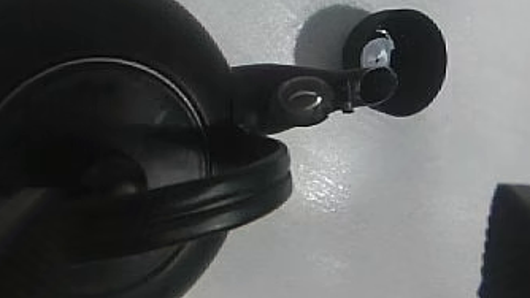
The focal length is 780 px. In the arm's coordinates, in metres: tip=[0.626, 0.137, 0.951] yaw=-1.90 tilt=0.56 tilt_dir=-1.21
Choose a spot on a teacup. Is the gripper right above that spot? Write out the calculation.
Teacup: pixel (402, 62)
Spot straight below the gripper: (89, 142)
Offset right in the image ≈ 0.164 m
Offset up in the image ≈ 0.018 m
Image right, in the arm's axes = (cos(yaw), sin(yaw)) = (cos(-1.90), sin(-1.90)) = (-0.323, -0.946)
Image up, in the arm's axes = (-sin(yaw), cos(yaw)) = (0.946, -0.323)
Move = offset right * image right + offset up * image up = 0.164 * (-0.323, -0.946) + 0.018 * (0.946, -0.323) = (-0.036, -0.161) m
New position = tip + move = (0.626, 0.137) + (-0.036, -0.161) = (0.590, -0.024) m
Distance to move = sqrt((-0.036)^2 + (-0.161)^2) = 0.165 m
Lined up (within 0.02 m)? 0.165 >= 0.02, so no
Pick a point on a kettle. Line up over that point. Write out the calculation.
Kettle: pixel (38, 152)
Spot straight below the gripper: (89, 142)
Offset right in the image ≈ -0.013 m
Offset up in the image ≈ -0.001 m
Image right, in the arm's axes = (cos(yaw), sin(yaw)) = (cos(-1.90), sin(-1.90)) = (-0.323, -0.946)
Image up, in the arm's axes = (-sin(yaw), cos(yaw)) = (0.946, -0.323)
Move = offset right * image right + offset up * image up = -0.013 * (-0.323, -0.946) + (-0.001) * (0.946, -0.323) = (0.003, 0.013) m
New position = tip + move = (0.626, 0.137) + (0.003, 0.013) = (0.629, 0.150) m
Distance to move = sqrt(0.003^2 + 0.013^2) = 0.013 m
Already lined up (within 0.02 m)? 0.013 < 0.02, so yes
